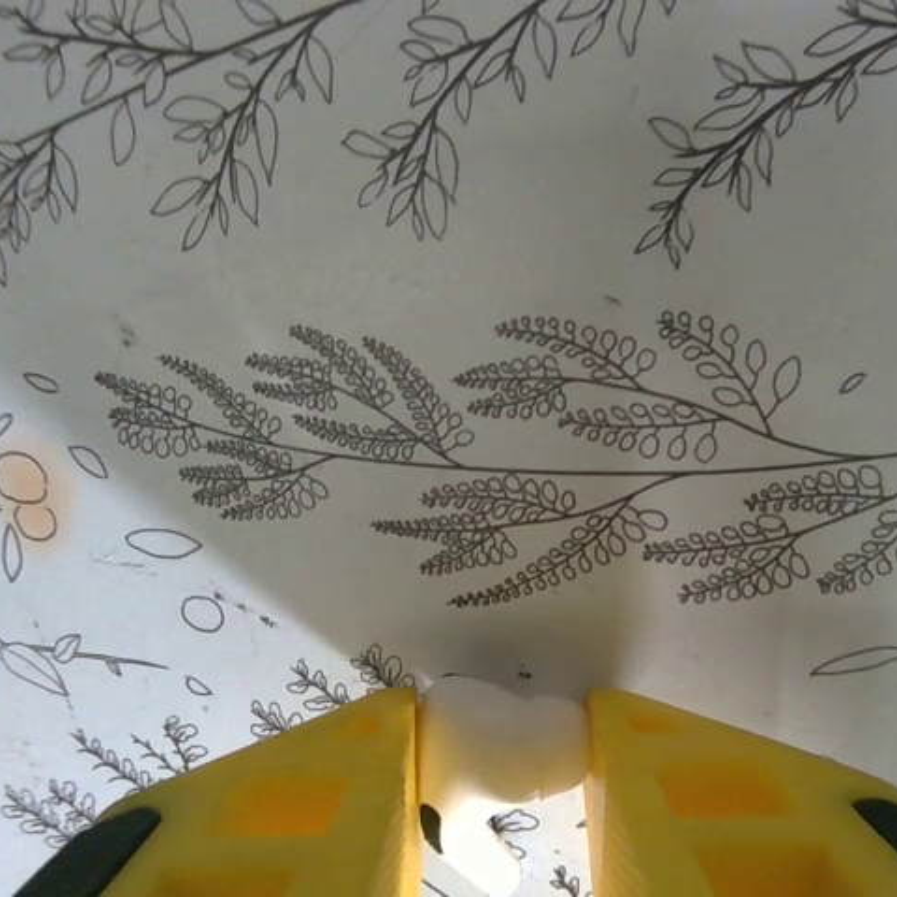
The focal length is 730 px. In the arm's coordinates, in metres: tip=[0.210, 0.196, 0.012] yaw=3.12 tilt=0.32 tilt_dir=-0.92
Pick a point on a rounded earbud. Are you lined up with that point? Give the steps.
Rounded earbud: pixel (494, 733)
Where the gripper would land: (504, 726)
Error right in the image ~ 0.000 m
Error up in the image ~ 0.002 m
Image right, in the arm's axes = (cos(yaw), sin(yaw)) = (cos(3.12), sin(3.12)) = (-1.000, 0.022)
Image up, in the arm's axes = (-sin(yaw), cos(yaw)) = (-0.022, -1.000)
Move = error right * image right + error up * image up = 0.000 * (-1.000, 0.022) + 0.002 * (-0.022, -1.000) = (0.000, -0.002) m
Goal = tip + move = (0.210, 0.196) + (0.000, -0.002) = (0.210, 0.194) m
Length of the move = sqrt(0.000**2 + (-0.002)**2) = 0.002 m
Lined up (within 0.02 m)? 0.002 < 0.02, so yes
